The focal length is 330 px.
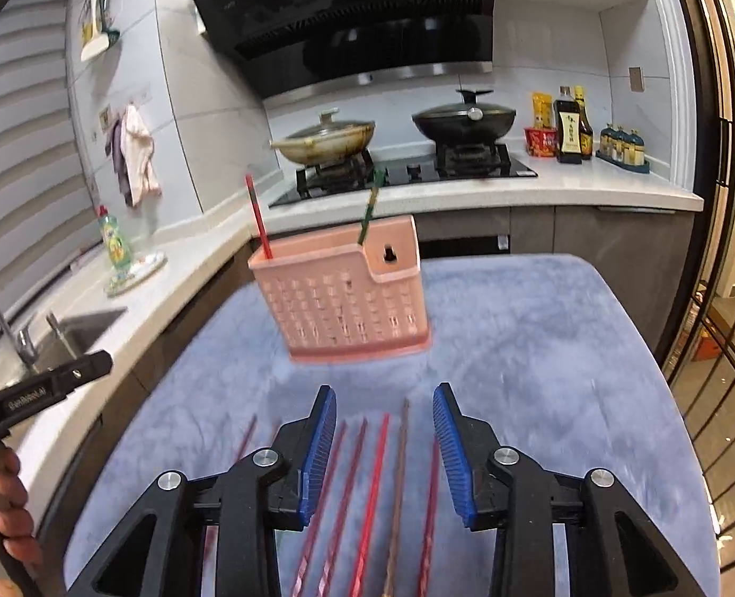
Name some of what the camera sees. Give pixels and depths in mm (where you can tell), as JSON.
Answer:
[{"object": "pink holder", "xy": [343, 297], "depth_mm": 354}, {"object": "red chopstick", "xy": [258, 215], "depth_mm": 388}, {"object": "green chopstick", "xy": [370, 207]}, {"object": "blue cloth", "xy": [541, 356], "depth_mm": 331}]

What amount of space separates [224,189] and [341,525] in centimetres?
100.8

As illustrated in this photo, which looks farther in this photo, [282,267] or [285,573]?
[282,267]

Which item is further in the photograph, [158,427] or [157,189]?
[157,189]

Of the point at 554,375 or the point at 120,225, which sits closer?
the point at 554,375

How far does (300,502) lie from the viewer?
64 mm

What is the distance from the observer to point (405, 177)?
0.885m

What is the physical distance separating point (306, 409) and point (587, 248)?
2.619ft

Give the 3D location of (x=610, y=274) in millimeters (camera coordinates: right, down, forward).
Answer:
(691, -78, 752)

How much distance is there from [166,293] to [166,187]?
462 mm

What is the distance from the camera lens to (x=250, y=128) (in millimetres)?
1083

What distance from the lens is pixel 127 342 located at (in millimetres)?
441

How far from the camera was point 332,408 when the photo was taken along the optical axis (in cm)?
10.9

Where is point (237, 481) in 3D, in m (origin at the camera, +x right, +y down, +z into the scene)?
(-0.032, 0.043, 0.065)

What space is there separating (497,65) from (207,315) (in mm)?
1288

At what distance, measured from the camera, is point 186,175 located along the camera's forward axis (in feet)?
2.582

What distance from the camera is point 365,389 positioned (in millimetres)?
356

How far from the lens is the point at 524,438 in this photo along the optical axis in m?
0.253
